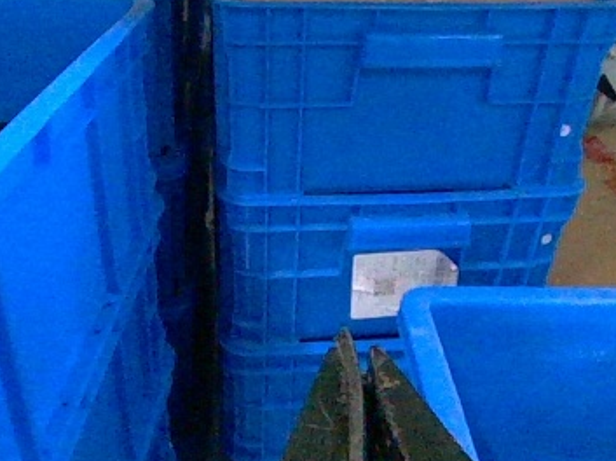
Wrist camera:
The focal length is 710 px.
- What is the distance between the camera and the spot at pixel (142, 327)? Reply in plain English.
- The distance between the lens and the spot at pixel (142, 327) is 52.9 cm.
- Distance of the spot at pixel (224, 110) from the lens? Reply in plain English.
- From the viewpoint of this photo, the spot at pixel (224, 110) is 54.5 cm away.
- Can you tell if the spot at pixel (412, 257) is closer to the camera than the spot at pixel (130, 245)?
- no
